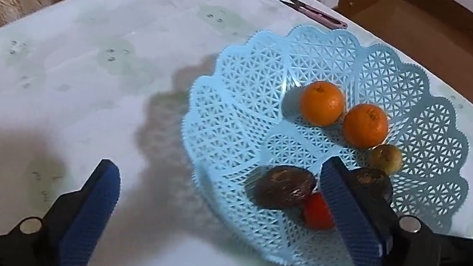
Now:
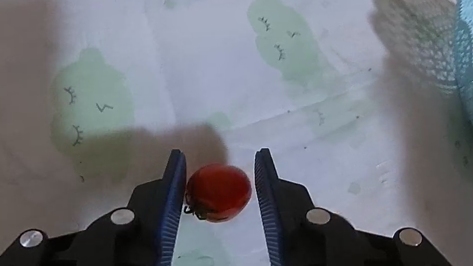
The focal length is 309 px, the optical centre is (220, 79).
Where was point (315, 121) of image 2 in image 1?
hidden
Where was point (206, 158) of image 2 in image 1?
out of view
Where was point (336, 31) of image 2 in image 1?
[93, 163]
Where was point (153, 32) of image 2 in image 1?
out of view
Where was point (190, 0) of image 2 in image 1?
out of view
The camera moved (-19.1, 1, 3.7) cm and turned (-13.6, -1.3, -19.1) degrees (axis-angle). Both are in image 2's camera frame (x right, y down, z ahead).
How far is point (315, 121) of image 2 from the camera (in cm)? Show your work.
In image 1: hidden, so can't triangulate
Depth by eye ≈ 16.6 cm
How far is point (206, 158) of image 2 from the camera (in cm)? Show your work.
In image 1: out of view, so can't triangulate
Depth by eye ≈ 14.4 cm
